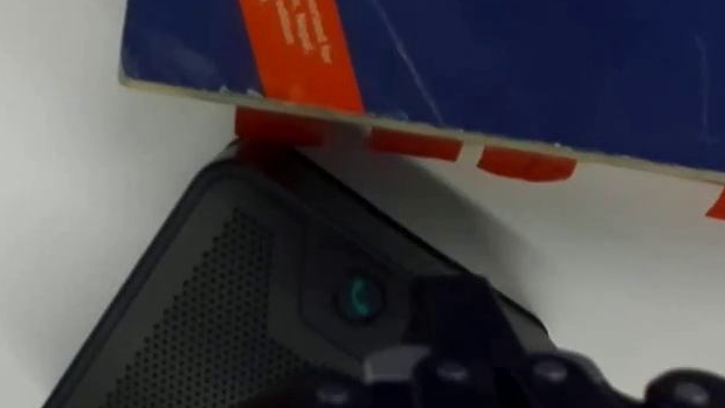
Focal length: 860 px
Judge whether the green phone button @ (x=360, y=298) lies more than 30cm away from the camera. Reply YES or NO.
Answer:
NO
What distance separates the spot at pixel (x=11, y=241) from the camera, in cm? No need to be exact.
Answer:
approximately 28cm
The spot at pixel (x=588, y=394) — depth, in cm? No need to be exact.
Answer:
approximately 12cm
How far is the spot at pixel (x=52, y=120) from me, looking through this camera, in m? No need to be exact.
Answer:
approximately 0.27m
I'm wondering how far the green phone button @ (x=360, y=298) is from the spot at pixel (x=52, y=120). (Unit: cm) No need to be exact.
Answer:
approximately 12cm
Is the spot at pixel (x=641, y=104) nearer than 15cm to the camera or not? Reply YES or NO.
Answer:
NO
